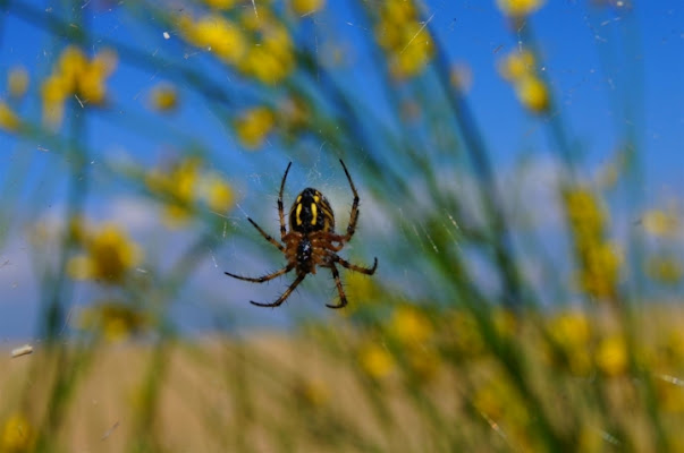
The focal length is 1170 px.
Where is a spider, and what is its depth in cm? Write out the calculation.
Location: (311, 240)
Edges: (277, 306), (342, 161)
Apparent span = sqrt((342 - 277)**2 + (306 - 161)**2) = 159 px
Actual span ~ 2.4 cm
Depth = focal length * actual span / apparent span = 1170 * 2.4 / 159 = 17.7 cm
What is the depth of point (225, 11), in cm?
17.4
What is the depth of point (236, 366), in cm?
20.9
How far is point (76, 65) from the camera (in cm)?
16.9
